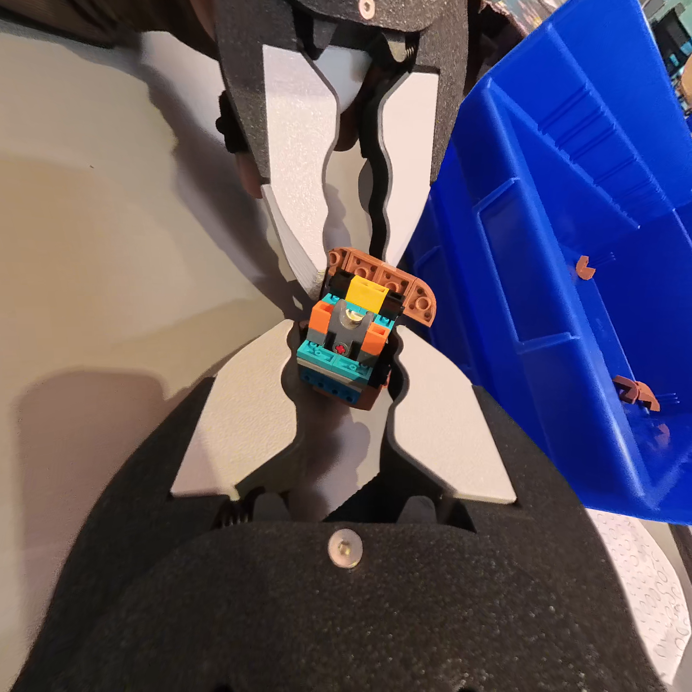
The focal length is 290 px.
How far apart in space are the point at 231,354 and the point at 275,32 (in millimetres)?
126

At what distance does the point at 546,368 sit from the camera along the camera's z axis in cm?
12.1

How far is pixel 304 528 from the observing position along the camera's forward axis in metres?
0.052

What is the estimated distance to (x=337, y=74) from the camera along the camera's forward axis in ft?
0.402

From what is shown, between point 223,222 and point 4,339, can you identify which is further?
point 223,222

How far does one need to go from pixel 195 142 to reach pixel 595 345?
237 millimetres

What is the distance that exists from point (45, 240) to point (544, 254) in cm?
21.7

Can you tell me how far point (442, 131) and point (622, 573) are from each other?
10.71 inches

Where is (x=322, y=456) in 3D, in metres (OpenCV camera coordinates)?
(-0.013, 0.059, 0.156)

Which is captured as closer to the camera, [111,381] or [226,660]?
[226,660]

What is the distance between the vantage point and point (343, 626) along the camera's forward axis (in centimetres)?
4.1

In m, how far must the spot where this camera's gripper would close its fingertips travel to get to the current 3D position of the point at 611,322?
0.336

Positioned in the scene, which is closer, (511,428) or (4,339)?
(511,428)

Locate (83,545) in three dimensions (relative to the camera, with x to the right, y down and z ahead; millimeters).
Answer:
(-48, 36, 53)

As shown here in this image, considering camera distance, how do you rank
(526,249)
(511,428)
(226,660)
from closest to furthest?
(226,660) → (511,428) → (526,249)

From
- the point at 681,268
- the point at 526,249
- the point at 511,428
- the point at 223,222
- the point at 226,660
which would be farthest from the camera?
the point at 681,268

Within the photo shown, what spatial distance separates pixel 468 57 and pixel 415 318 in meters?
0.503

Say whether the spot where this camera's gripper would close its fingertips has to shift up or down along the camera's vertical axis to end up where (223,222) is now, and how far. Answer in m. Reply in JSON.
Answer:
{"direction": "up", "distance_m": 0.064}

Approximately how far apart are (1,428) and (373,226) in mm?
171

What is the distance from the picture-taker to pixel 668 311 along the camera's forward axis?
0.933 ft

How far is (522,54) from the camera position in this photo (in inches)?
5.48

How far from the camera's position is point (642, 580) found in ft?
0.595

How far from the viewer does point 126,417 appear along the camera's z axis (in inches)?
4.81

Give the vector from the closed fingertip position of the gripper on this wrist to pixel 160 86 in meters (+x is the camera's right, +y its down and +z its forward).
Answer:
(-0.114, -0.152, 0.035)

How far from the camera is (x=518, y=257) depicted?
13.2 centimetres

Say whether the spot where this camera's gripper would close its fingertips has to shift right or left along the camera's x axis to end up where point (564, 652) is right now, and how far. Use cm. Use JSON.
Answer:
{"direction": "right", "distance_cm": 3.0}

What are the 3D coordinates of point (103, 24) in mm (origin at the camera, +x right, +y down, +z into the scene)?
(-133, -177, 160)
